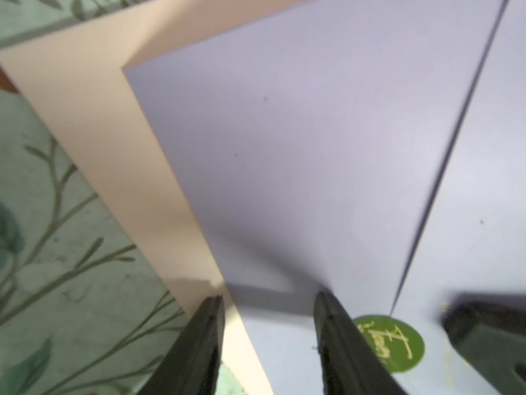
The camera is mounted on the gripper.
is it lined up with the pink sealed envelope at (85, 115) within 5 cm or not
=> no
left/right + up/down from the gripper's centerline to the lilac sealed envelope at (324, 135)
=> right 1.3 cm; up 6.3 cm
